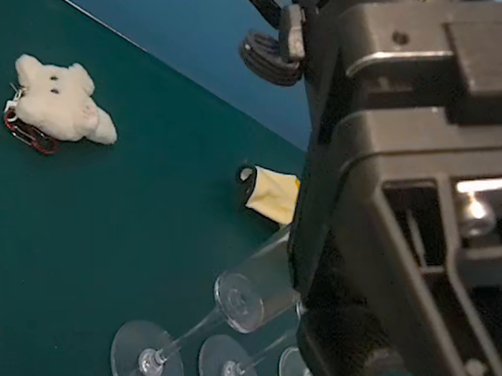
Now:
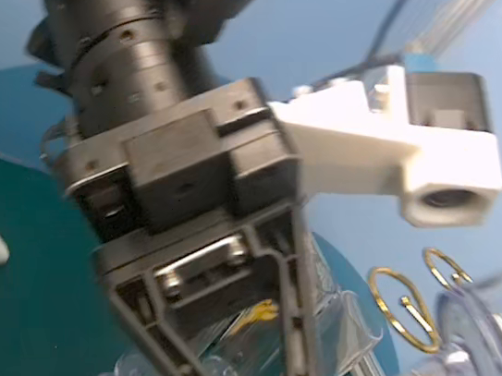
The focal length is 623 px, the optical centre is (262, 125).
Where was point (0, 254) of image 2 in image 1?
[109, 135]
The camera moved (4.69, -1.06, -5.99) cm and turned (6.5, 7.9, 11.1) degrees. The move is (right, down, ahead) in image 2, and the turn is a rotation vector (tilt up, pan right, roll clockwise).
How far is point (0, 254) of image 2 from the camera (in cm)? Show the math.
In image 1: (109, 135)
Lens distortion: small, but non-square pixels can throw off triangulation
Depth ≈ 61.5 cm
